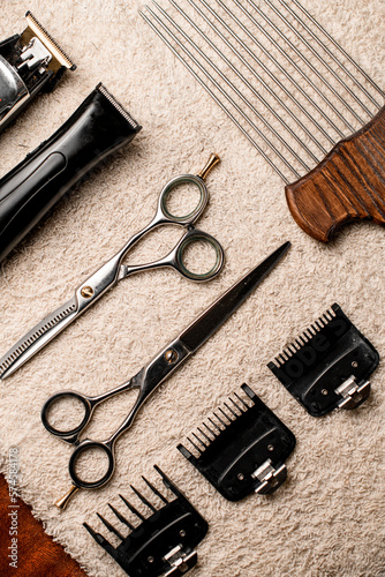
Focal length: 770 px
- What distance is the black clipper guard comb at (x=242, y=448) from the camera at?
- 0.384 meters
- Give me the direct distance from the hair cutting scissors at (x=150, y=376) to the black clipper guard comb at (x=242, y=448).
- 0.059 meters
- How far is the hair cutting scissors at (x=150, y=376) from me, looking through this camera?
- 0.383 meters
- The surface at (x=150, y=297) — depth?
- 0.395 meters
